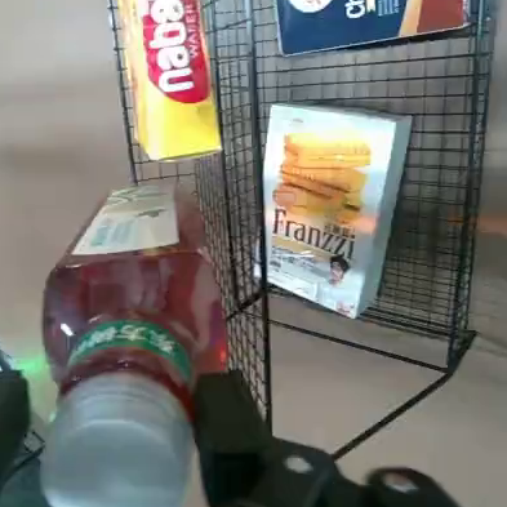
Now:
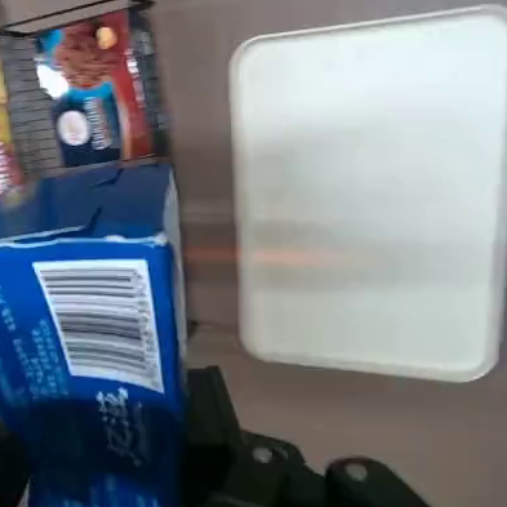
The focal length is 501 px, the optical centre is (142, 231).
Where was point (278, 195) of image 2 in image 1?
out of view
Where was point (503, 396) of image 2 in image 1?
out of view
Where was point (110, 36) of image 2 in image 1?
out of view
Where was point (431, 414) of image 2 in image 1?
out of view
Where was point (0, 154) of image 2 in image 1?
out of view
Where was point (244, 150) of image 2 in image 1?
out of view
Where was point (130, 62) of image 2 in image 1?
out of view
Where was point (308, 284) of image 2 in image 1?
out of view
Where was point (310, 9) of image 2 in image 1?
out of view
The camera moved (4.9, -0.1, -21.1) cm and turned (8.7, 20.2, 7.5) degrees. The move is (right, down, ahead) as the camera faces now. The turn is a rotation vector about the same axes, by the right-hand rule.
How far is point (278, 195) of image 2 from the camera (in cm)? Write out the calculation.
Match in image 1: out of view, so can't triangulate
Estimated depth ≈ 56.5 cm
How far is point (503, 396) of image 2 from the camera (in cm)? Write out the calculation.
Match in image 1: out of view, so can't triangulate
Estimated depth ≈ 52.8 cm
